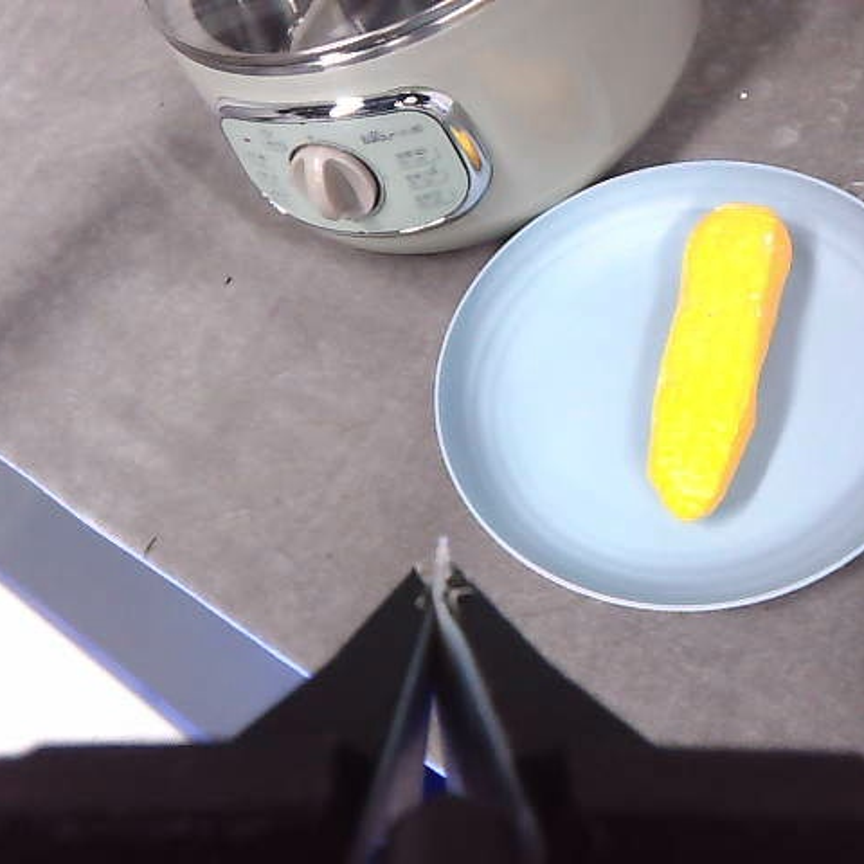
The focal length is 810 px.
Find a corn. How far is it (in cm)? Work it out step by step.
Position in the image: (720, 359)
Endpoints: (678, 518), (750, 205)
Apparent size = √((750 − 678)² + (518 − 205)²) = 321 px
Actual size ≈ 13.0 cm
Depth = focal length × actual size / apparent size = 810 × 13.0 / 321 = 32.8 cm
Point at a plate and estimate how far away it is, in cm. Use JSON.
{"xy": [530, 395], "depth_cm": 36.6}
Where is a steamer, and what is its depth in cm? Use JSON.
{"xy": [567, 89], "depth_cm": 33.2}
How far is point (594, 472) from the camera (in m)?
0.341
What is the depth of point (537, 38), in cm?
30.9
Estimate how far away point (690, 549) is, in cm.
31.4
